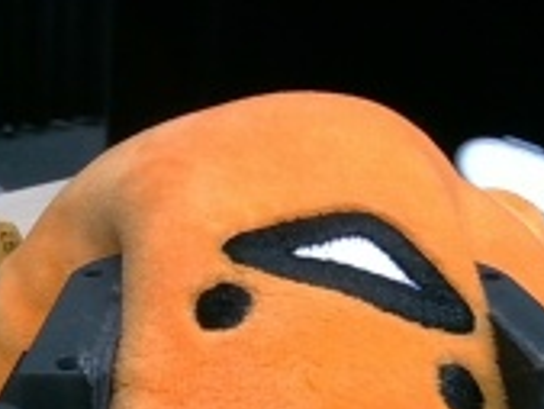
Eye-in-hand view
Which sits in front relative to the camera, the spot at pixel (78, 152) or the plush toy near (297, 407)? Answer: plush toy near (297, 407)
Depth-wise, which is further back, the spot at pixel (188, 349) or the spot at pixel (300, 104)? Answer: spot at pixel (300, 104)
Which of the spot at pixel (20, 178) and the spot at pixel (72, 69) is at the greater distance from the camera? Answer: spot at pixel (72, 69)
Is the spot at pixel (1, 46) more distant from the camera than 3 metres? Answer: no
